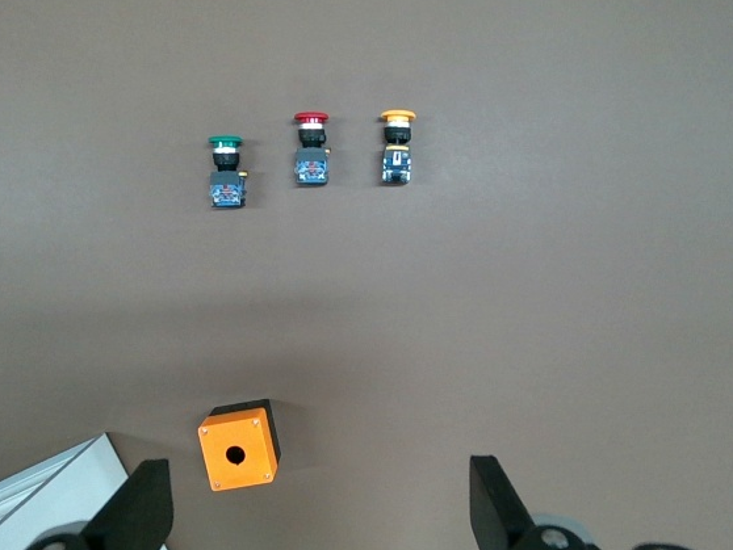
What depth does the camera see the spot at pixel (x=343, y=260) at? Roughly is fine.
About 60cm from the camera.
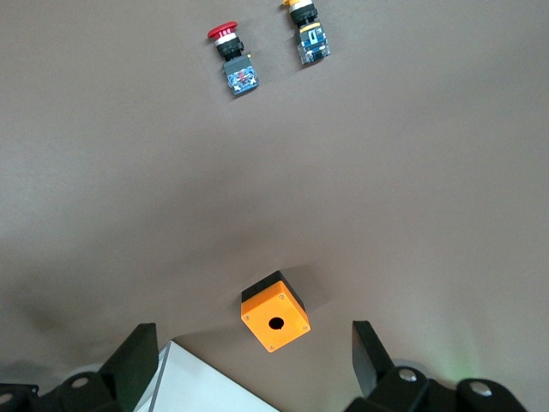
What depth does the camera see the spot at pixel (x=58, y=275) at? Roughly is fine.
About 48cm from the camera.
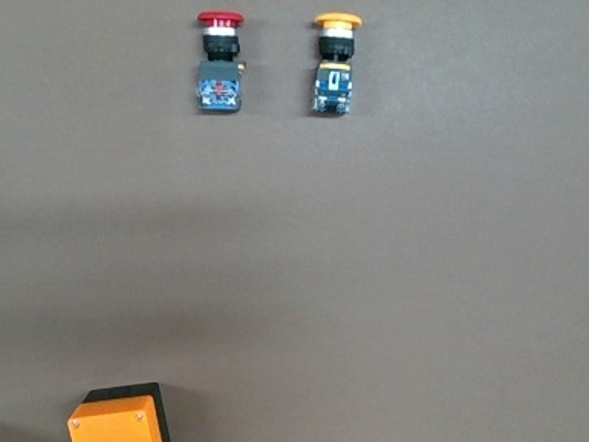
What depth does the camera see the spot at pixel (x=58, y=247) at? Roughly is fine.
About 54cm from the camera.
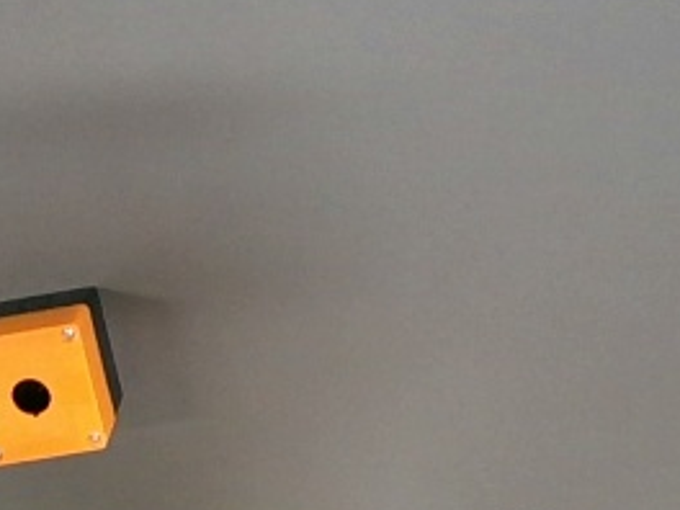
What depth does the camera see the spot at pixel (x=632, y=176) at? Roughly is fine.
About 60cm from the camera.
